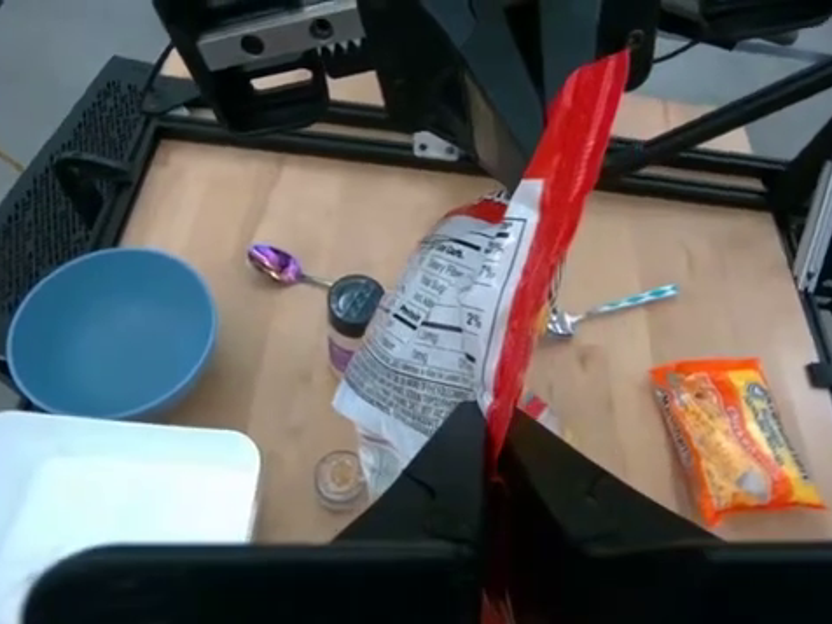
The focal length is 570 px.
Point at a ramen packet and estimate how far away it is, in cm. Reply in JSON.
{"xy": [745, 471], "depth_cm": 46.9}
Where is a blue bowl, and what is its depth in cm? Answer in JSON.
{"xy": [112, 325], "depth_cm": 48.2}
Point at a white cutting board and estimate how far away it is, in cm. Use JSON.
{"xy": [93, 483], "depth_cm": 43.6}
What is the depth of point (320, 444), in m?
0.479
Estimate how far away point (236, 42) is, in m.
0.155
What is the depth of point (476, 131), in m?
0.150
